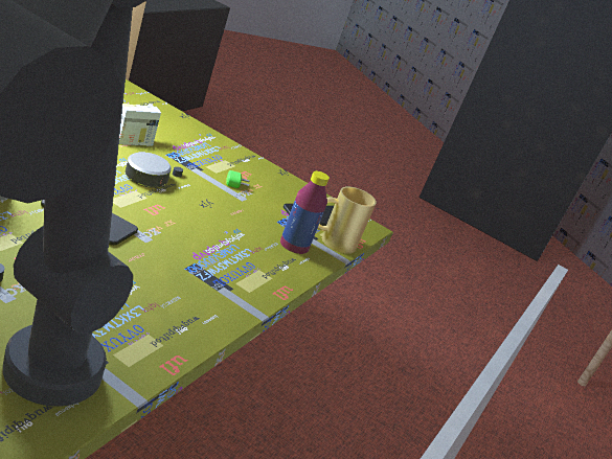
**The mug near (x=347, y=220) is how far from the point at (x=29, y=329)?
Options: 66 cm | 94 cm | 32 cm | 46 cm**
66 cm

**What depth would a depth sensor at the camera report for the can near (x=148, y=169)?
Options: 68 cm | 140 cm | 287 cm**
140 cm

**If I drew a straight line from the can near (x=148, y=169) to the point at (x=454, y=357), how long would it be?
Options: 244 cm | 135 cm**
135 cm

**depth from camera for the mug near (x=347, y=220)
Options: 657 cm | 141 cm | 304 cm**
141 cm

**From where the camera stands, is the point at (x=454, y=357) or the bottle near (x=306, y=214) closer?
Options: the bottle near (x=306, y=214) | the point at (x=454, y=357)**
the bottle near (x=306, y=214)

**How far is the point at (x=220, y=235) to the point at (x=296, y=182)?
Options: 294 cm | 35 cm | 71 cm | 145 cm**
35 cm

